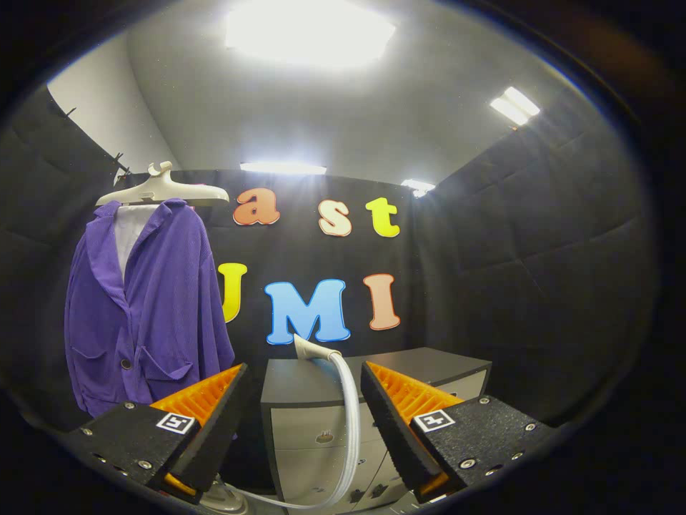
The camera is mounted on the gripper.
Query: Tell me the depth offset from the grey cabinet located at (304, 428) to the spot at (219, 124).
Result: approximately 1667 millimetres
Query: Tell me the depth offset from the purple jacket located at (148, 314) to the spot at (382, 296).
Result: approximately 805 millimetres
Query: Tell me the depth offset from the spot at (163, 164) to the spot at (199, 165).
Result: approximately 2214 millimetres
